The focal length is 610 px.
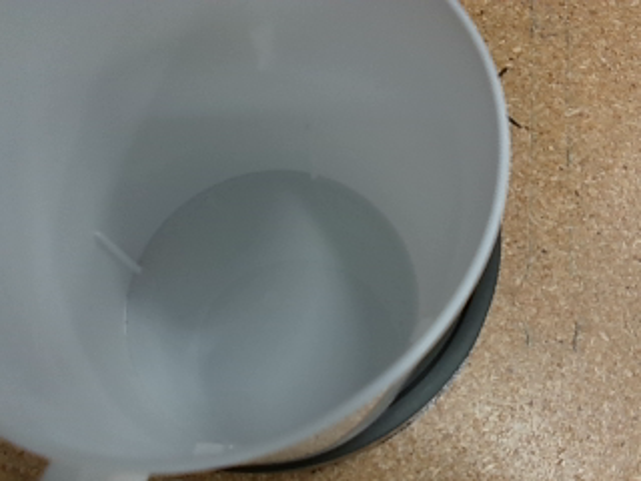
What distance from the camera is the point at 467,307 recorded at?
0.486 feet

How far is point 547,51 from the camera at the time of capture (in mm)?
207

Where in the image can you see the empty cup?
(261, 241)

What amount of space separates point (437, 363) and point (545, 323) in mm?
47

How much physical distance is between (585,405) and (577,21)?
0.129 metres

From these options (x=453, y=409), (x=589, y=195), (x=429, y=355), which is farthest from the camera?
(x=589, y=195)

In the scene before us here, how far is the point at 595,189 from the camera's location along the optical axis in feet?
0.618

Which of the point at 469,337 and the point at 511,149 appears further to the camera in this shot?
the point at 511,149

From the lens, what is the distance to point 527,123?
0.198 m

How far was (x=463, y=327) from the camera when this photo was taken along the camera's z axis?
0.479 ft

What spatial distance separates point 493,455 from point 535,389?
0.021 m

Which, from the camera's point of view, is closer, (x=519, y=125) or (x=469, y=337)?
(x=469, y=337)

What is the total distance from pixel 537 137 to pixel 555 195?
0.068 ft

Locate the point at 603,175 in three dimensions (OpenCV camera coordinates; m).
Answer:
(0.084, -0.020, 0.190)

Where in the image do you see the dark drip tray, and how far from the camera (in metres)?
(457, 357), 0.145 metres

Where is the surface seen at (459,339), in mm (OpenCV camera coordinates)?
(31, 24, 145)

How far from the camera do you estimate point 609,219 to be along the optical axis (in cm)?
18.5

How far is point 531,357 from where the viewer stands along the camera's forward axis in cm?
17.1

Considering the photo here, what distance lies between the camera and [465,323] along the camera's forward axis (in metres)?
0.146
